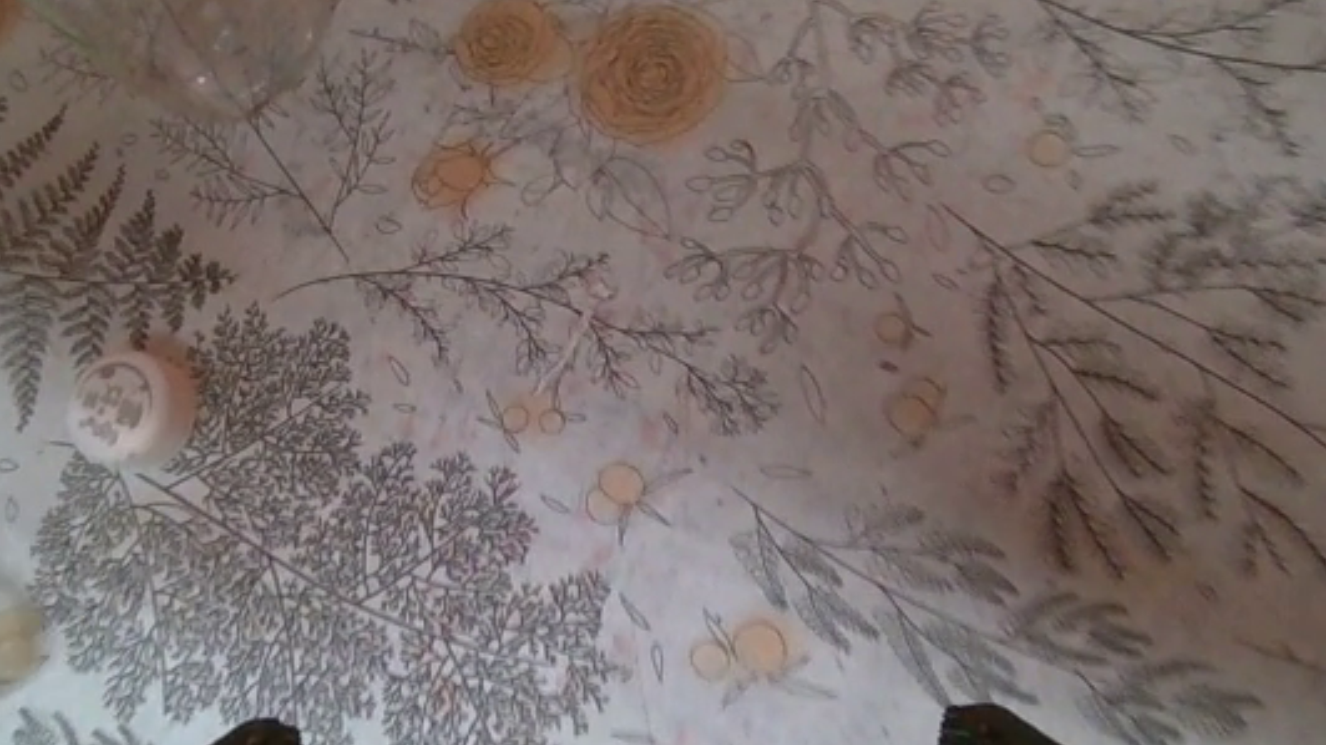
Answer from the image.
The z-distance from the camera to the floral cloth is 224 mm.
For the white bottle cap, the width is 31 mm.
